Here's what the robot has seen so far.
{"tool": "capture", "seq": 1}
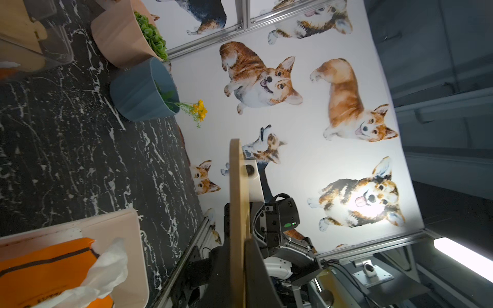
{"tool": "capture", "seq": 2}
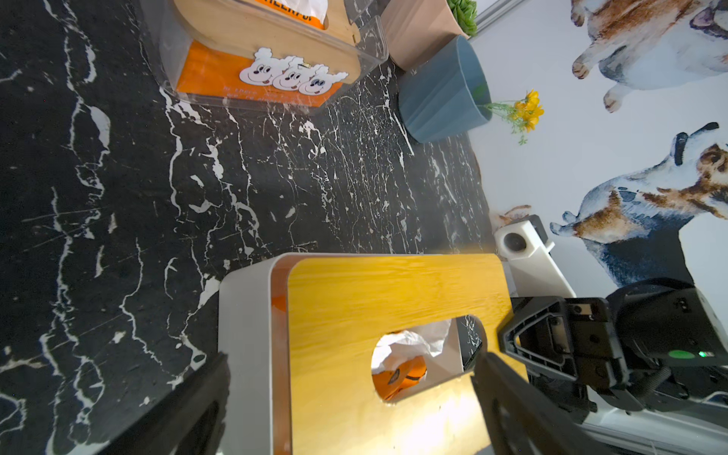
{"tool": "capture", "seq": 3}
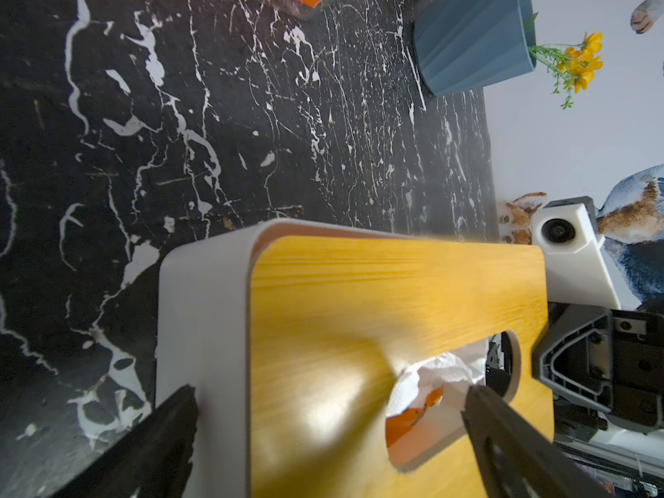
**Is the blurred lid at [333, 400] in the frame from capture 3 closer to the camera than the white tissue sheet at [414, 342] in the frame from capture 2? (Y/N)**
Y

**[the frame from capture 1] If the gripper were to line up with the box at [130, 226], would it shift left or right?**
left

